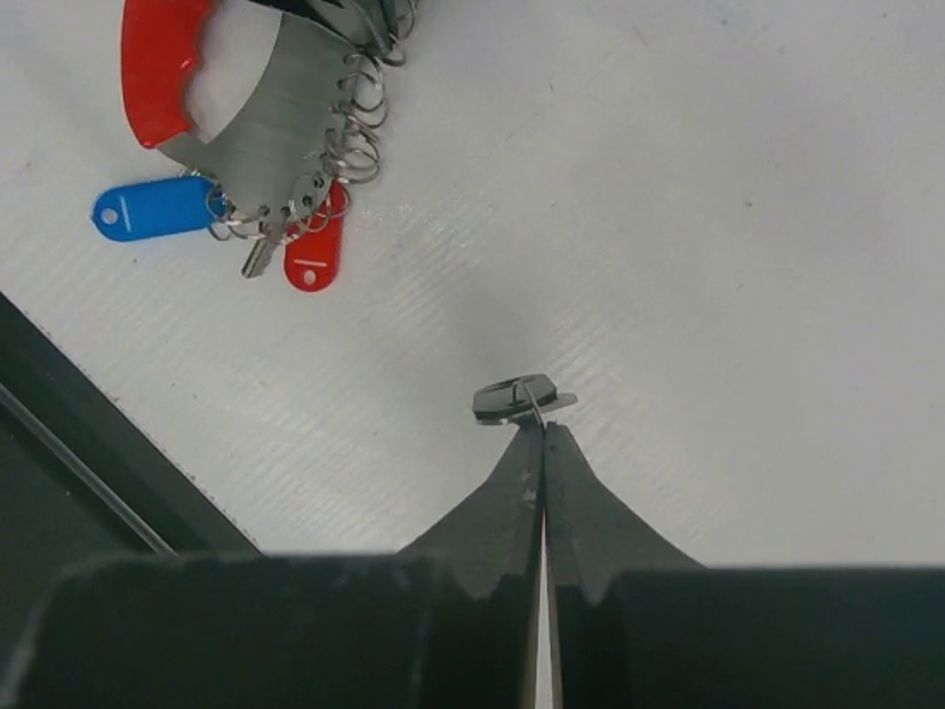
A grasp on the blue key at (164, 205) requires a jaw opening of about 2 cm.
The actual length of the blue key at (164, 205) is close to 5 cm.
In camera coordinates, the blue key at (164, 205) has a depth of 26 cm.
